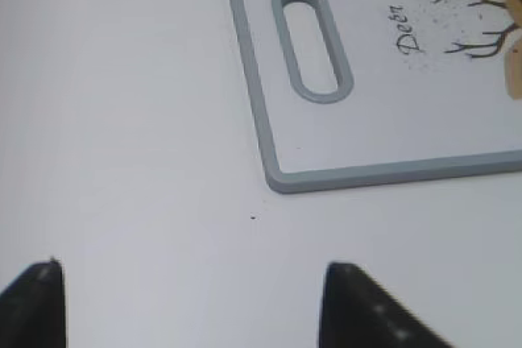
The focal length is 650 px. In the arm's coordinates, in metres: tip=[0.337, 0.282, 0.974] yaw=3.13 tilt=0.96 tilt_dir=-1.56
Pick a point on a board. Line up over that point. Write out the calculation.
Board: at (386, 145)
Going straight down, the gripper lands: below the image
Gap right in the image ~ 0.115 m
Gap up in the image ~ 0.181 m
Image right, in the arm's axes = (cos(yaw), sin(yaw)) = (cos(3.13), sin(3.13)) = (-1.000, 0.012)
Image up, in the arm's axes = (-sin(yaw), cos(yaw)) = (-0.012, -1.000)
Move = gap right * image right + gap up * image up = 0.115 * (-1.000, 0.012) + 0.181 * (-0.012, -1.000) = (-0.117, -0.180) m
New position = tip + move = (0.337, 0.282) + (-0.117, -0.180) = (0.220, 0.102) m
Distance to move = sqrt((-0.117)**2 + (-0.180)**2) = 0.215 m
Lined up before moving (within 0.02 m)? 0.215 >= 0.02, so no
